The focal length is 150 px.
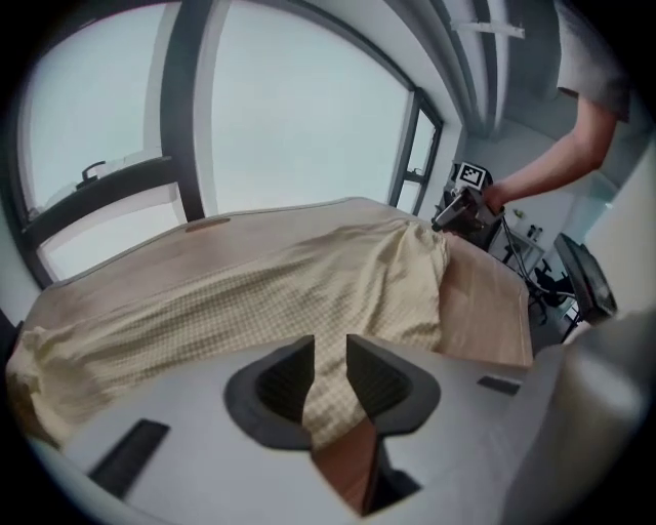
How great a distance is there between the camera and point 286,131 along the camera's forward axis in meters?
0.620

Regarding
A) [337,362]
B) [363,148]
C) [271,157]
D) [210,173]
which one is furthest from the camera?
[363,148]

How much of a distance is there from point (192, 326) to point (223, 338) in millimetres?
47

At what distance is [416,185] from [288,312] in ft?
7.822

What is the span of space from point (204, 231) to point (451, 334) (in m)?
0.513

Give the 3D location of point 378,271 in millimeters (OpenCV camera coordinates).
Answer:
(81, 16, 242)

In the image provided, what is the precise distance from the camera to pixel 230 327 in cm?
14.6

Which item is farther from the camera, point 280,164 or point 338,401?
point 280,164

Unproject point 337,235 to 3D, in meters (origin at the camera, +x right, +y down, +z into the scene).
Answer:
(0.020, -0.060, 0.346)

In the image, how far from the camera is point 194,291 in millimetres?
173

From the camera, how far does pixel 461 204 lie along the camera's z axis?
0.966 feet

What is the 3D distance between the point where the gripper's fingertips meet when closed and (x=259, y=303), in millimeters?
114

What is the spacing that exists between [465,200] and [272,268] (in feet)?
1.489

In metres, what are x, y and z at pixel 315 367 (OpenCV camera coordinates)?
(-0.013, 0.099, 0.127)

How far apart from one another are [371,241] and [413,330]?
0.720 feet

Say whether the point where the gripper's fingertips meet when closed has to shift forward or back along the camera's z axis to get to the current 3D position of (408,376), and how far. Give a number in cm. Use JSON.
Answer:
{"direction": "back", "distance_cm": 5.8}

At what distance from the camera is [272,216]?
1.324ft

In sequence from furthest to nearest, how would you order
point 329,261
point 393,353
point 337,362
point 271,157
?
point 271,157, point 329,261, point 337,362, point 393,353

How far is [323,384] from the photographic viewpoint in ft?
0.371

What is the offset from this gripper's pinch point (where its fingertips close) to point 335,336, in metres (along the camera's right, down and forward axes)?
(-0.001, 0.027, 0.045)

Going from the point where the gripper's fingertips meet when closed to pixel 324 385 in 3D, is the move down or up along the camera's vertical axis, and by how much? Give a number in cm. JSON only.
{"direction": "down", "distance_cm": 5.4}

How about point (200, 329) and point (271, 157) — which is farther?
point (271, 157)

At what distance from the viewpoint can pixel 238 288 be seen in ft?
0.614

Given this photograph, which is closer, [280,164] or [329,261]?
[329,261]

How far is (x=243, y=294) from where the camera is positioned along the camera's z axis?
0.181 meters

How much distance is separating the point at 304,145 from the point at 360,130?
46.5 cm

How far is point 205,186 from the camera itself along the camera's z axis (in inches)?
20.99
